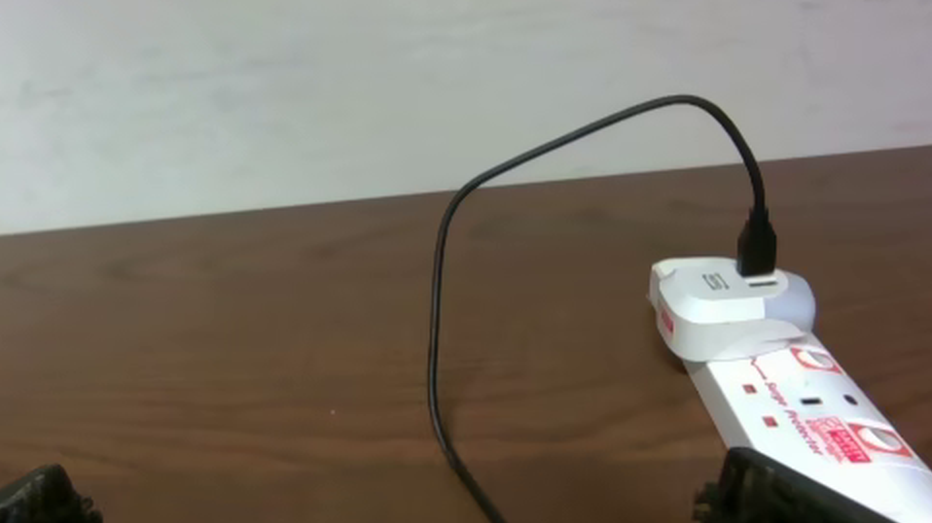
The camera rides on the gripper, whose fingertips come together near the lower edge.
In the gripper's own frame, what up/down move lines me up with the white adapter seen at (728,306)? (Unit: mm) 66 millimeters down
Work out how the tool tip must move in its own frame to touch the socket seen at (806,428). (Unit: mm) 185 millimeters right; 99 millimeters down; 153 millimeters forward
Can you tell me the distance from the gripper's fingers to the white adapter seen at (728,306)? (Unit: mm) approx 275 millimeters
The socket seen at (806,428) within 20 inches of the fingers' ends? yes
